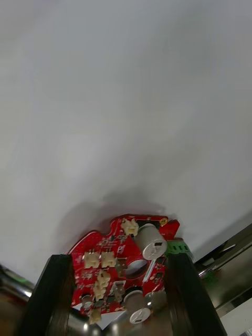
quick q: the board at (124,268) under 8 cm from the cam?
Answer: no
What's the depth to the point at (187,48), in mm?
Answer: About 106 mm.
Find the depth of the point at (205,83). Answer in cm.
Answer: That's 11.3 cm.
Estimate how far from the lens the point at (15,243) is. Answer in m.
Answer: I'd estimate 0.131 m.
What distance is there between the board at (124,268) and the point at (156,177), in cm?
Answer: It comes to 6.6 cm.
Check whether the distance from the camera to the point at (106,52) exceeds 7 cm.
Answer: yes
